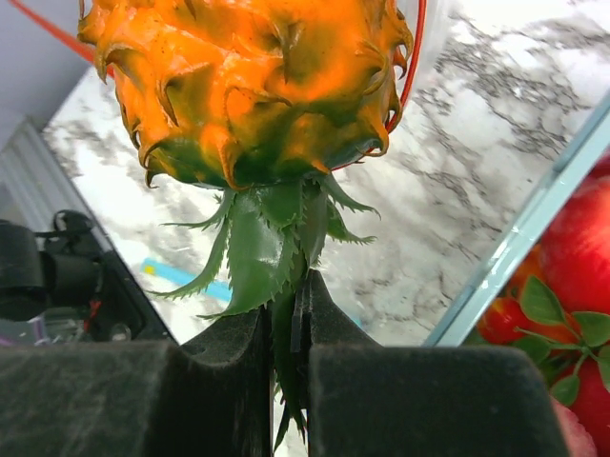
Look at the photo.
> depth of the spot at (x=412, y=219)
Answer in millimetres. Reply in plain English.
Somewhere near 327 mm.
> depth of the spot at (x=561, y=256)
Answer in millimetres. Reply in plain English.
Somewhere near 174 mm.
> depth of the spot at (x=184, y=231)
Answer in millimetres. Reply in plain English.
Somewhere near 418 mm.
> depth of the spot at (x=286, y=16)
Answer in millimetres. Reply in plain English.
Somewhere near 79 mm.
